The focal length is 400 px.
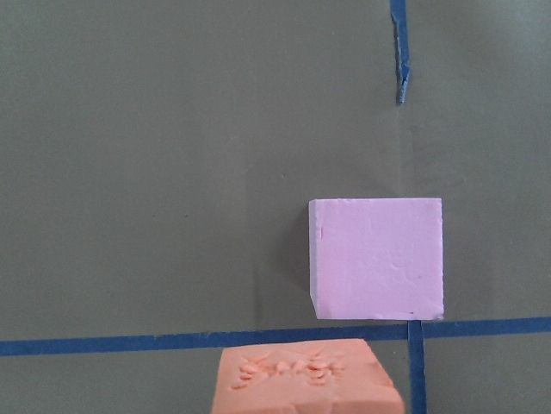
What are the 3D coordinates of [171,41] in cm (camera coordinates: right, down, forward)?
(-6.7, -10.8, 25.9)

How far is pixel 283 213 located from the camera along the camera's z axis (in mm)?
258

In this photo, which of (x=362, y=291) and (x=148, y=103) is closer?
(x=362, y=291)

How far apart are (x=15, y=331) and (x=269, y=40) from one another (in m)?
0.25

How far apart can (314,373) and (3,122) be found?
251 mm

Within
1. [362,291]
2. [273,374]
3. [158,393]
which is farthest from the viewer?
[158,393]

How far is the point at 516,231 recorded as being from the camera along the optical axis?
258mm

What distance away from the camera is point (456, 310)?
257 millimetres

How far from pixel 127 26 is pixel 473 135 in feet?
0.77

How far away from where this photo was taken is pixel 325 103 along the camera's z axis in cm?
25.9

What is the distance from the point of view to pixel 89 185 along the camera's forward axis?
0.26 metres

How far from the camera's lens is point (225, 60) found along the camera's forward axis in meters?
0.26

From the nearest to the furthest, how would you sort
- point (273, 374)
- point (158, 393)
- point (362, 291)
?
1. point (273, 374)
2. point (362, 291)
3. point (158, 393)

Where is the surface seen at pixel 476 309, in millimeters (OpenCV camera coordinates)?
(129, 65, 257)

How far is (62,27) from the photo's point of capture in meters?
0.26

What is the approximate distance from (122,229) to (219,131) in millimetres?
89

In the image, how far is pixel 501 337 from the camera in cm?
25.7

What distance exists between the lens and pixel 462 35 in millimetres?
260

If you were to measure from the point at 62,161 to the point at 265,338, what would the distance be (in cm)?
17.3

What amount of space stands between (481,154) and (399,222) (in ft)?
0.34

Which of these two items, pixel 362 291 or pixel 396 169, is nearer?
pixel 362 291

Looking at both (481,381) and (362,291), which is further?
(481,381)

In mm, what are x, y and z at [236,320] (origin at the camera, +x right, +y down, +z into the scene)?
(-25, 71, 256)
